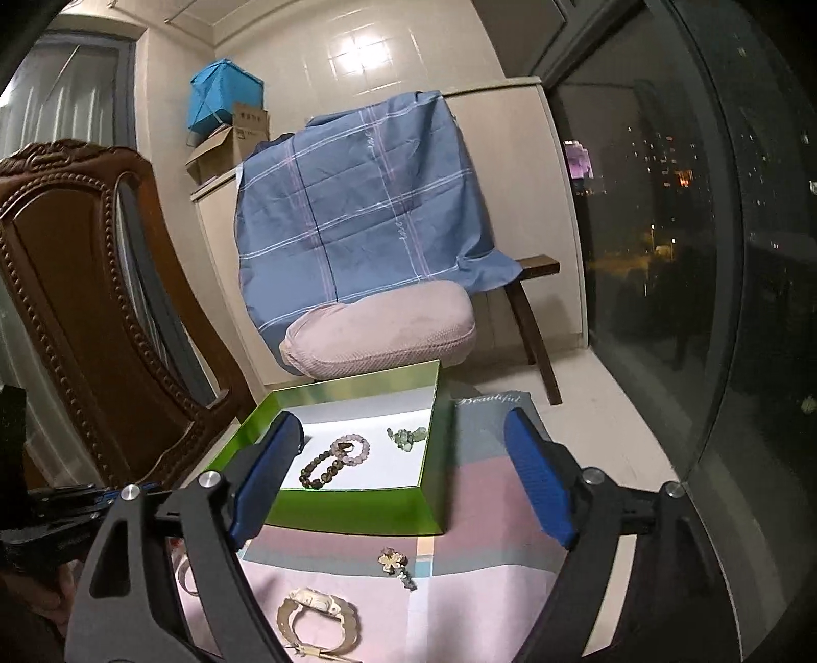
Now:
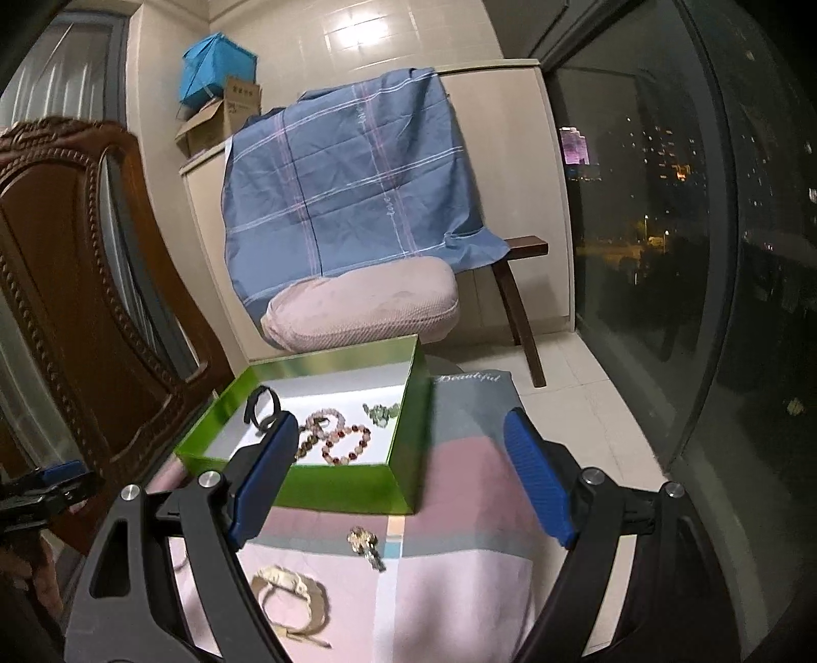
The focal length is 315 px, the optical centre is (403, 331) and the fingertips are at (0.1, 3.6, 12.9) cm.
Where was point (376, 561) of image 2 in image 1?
[408, 581]
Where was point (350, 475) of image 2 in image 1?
[377, 498]
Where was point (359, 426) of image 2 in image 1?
[384, 451]
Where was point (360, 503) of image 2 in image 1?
[389, 524]
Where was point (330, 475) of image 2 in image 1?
[358, 498]
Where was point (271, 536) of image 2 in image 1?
[301, 559]
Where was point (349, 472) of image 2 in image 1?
[377, 494]
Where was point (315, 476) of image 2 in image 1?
[343, 500]
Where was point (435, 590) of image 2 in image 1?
[465, 604]
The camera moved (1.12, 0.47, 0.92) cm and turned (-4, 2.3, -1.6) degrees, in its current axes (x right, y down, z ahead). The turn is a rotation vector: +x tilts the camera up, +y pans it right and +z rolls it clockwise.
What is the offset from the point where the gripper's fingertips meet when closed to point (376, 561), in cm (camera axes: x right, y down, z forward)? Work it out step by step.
In image 1: (408, 581)
Lens distortion: too large to triangulate
Estimated depth: about 19.7 cm
Right of the camera: about -2.1 cm
Down from the camera: about 18.0 cm
Offset = (right, down, depth) - fingertips = (-2.1, 18.0, 19.7) - (0.1, 3.6, 12.9) = (-2.2, 14.4, 6.8) cm
Would the fingertips close on that exact spot? no
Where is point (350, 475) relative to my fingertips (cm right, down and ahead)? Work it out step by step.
In image 1: (377, 498)
Lens distortion: too large to triangulate
Estimated depth: about 22.4 cm
Right of the camera: about -4.2 cm
Down from the camera: about 11.2 cm
Offset = (right, down, depth) - fingertips = (-4.2, 11.2, 22.4) - (0.1, 3.6, 12.9) = (-4.3, 7.6, 9.5) cm
Would the fingertips close on that exact spot? no
